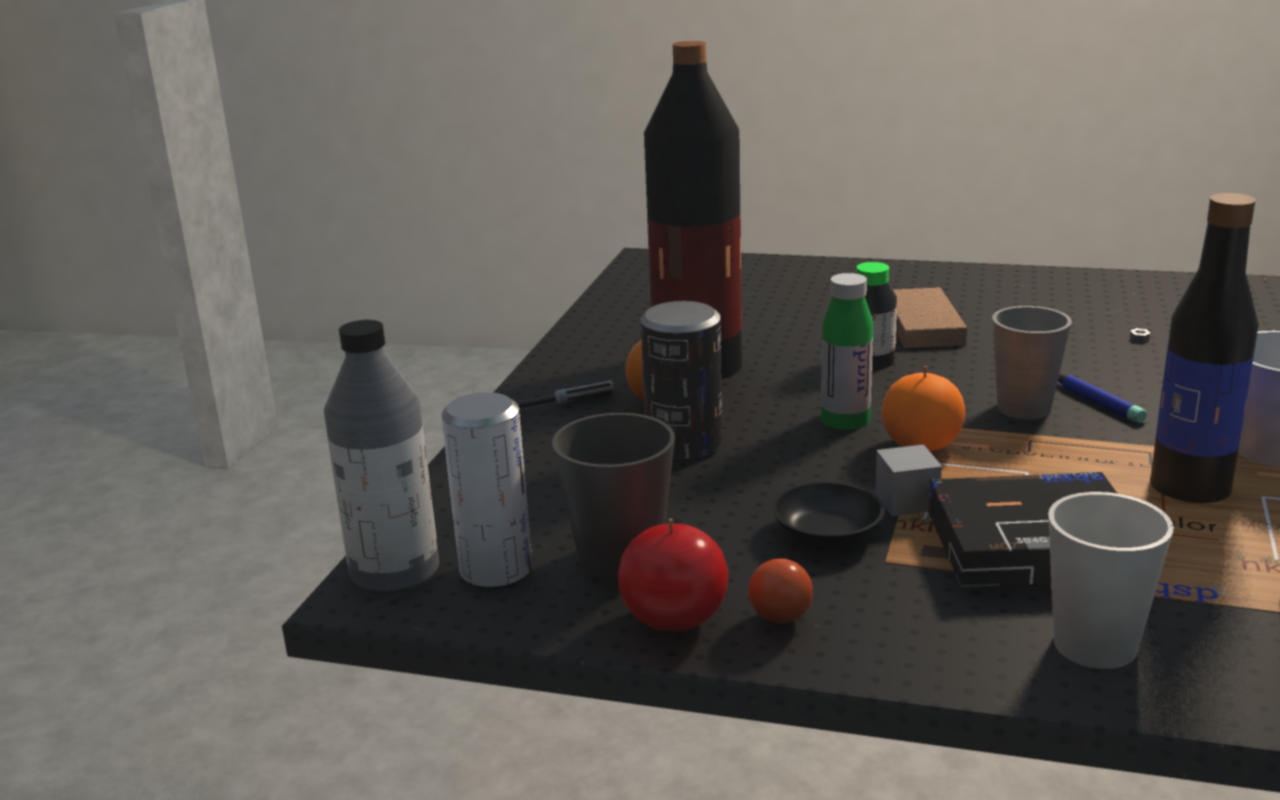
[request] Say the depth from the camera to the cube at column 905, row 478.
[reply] About 39.0 in.
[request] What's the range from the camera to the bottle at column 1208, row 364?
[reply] It's roughly 37.6 in from the lens.
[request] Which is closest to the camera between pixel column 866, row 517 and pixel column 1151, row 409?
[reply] Pixel column 866, row 517 is closer.
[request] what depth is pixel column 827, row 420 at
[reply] 45.3 in from the camera.
